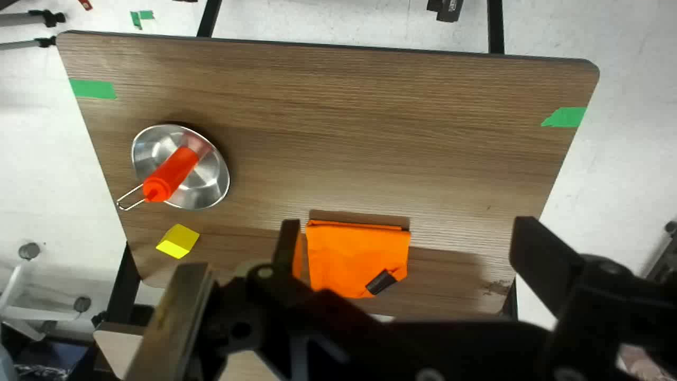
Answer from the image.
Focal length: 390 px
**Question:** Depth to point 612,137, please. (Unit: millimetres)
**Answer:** From the viewpoint of this photo, point 612,137 is 1181 mm away.

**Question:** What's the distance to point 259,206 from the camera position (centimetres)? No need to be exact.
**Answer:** Point 259,206 has a depth from the camera of 58 cm.

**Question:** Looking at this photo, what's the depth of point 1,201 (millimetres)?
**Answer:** The estimated depth of point 1,201 from the camera is 1599 mm.

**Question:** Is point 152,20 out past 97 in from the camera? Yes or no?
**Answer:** no

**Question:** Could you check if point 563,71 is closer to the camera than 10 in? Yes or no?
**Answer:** no

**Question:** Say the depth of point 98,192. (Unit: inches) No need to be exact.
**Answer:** Measured from the camera, point 98,192 is 59 in away.

